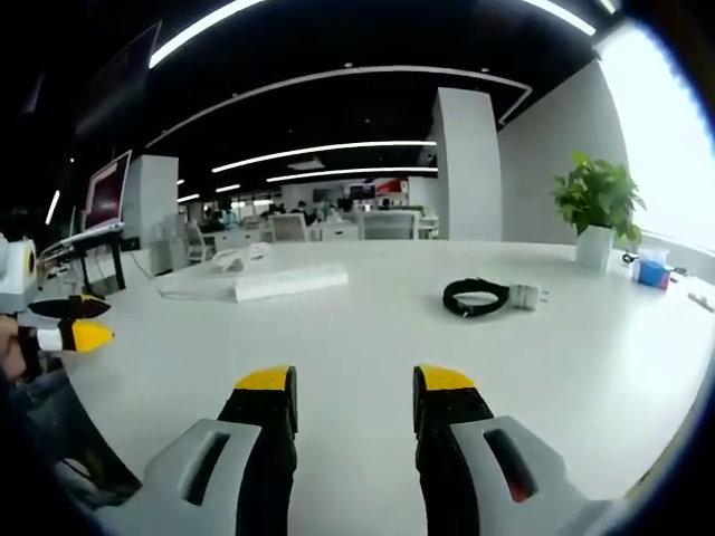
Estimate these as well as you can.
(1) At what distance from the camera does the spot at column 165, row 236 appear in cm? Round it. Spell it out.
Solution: Three hundred thirty-three centimetres
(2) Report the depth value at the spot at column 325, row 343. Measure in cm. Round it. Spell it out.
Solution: Twenty-six centimetres
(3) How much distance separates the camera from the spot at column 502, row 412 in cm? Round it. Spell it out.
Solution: Thirteen centimetres
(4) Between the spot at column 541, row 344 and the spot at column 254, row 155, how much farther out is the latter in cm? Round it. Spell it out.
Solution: Four hundred thirty-two centimetres
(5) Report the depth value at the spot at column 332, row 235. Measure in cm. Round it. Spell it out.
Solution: Two hundred sixty-five centimetres
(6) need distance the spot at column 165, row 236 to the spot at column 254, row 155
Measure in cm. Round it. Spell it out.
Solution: Two hundred fifty-eight centimetres
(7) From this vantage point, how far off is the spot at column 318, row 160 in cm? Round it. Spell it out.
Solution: Four hundred eighty-eight centimetres
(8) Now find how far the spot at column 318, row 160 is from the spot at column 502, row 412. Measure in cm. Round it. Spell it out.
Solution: Five hundred forty-six centimetres
